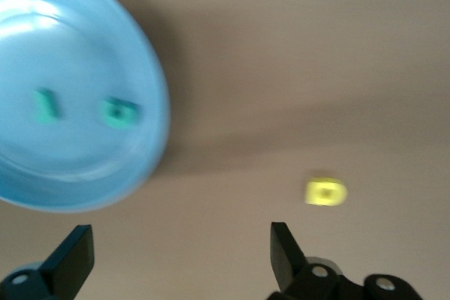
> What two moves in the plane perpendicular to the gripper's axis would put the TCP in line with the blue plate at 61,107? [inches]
Left by 4.0in, up by 2.5in
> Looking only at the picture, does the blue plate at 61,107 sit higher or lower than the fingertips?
Higher
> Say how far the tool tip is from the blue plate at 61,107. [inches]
Roughly 5.6in
